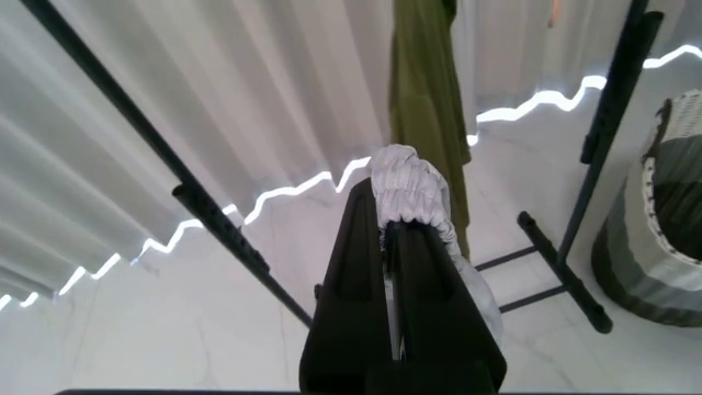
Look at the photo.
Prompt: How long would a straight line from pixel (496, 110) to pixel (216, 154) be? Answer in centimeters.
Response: 114.5

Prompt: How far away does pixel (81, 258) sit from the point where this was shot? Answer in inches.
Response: 56.8

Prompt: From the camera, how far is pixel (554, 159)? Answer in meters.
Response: 1.300

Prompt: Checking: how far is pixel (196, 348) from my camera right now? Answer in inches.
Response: 47.2

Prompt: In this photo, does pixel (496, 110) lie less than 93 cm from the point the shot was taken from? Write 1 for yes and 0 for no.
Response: 0

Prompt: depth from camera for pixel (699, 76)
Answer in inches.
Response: 54.9

